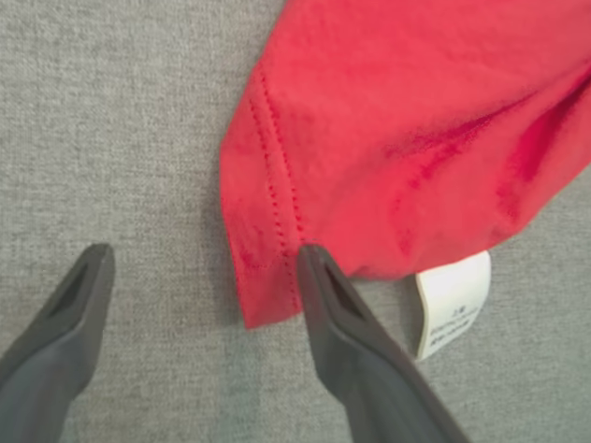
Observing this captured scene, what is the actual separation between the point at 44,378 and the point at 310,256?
58 millimetres

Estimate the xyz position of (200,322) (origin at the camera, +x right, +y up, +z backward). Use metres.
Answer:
(-0.025, -0.027, -0.119)

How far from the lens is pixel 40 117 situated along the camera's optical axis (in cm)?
10.6

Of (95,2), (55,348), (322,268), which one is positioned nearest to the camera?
(55,348)

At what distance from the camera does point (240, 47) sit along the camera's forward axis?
5.54 inches

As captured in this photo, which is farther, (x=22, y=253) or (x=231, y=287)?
(x=231, y=287)

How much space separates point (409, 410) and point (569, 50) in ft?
0.508

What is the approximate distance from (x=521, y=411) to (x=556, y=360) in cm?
2.6

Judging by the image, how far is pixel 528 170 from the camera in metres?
0.167

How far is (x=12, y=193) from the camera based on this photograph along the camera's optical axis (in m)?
0.099

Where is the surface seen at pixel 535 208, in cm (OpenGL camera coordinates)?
(7.5, 0.4, -16.4)

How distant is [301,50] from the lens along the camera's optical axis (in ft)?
0.430

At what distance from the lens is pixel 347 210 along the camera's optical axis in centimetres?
12.6

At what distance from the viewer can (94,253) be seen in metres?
0.093

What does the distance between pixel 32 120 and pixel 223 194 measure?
0.172 feet

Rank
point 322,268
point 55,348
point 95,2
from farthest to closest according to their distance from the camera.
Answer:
point 95,2
point 322,268
point 55,348

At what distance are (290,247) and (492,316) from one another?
3.82 inches

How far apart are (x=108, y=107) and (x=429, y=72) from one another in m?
0.094

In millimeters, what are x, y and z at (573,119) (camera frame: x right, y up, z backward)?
(93, 35, -176)

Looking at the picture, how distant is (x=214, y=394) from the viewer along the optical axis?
0.119m

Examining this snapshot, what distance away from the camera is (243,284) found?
0.360 ft

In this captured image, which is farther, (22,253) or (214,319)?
(214,319)
